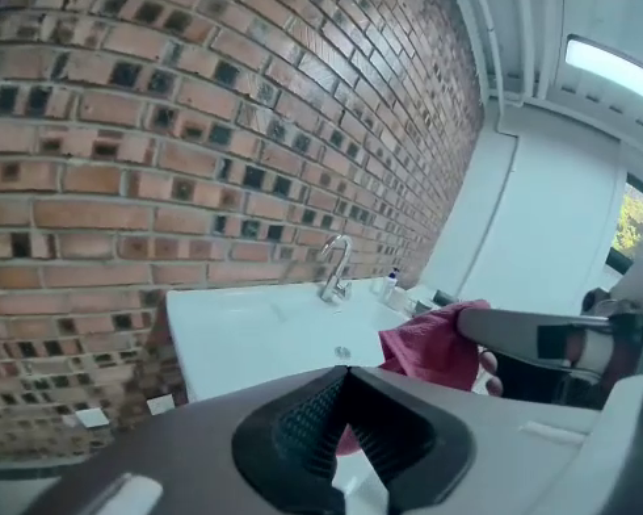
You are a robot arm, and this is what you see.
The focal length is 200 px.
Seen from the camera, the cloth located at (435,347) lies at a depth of 0.126 m.
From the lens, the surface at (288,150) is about 0.448 m away.
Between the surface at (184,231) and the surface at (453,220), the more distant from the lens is the surface at (453,220).
